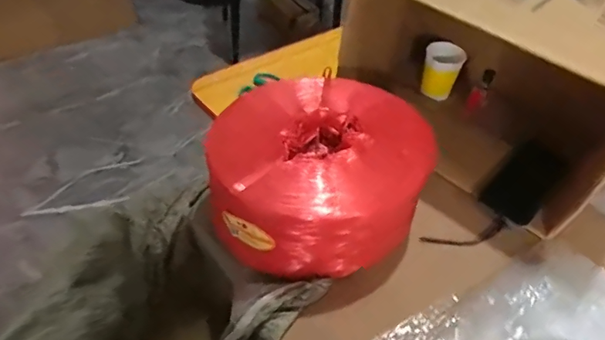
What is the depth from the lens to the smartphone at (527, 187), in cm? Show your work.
Edge pixels: (547, 148), (499, 214)
Real size across the line of sight ≈ 13.1 cm
Apparent size = √((547 - 499)² + (214 - 148)²) = 82 px
Focal length ≈ 470 px
Distance from the camera = focal length × real size / apparent size = 470 × 13.1 / 82 = 75.1 cm
